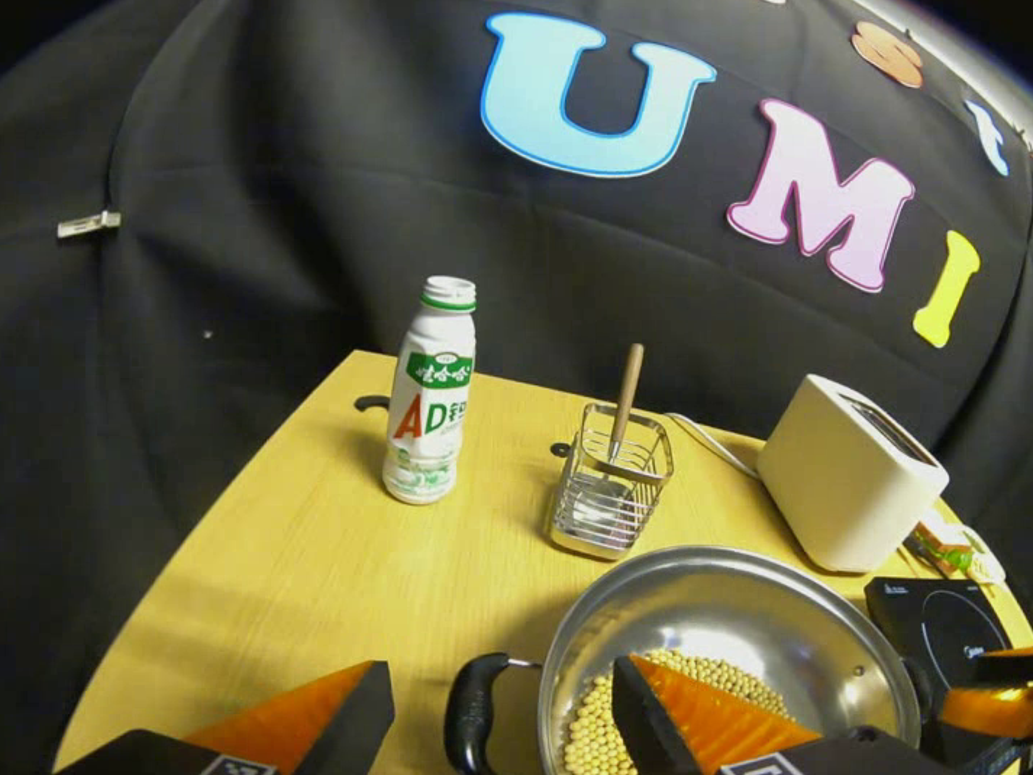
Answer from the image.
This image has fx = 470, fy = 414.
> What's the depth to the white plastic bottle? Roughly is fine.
319 mm.
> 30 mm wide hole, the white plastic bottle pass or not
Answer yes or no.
no
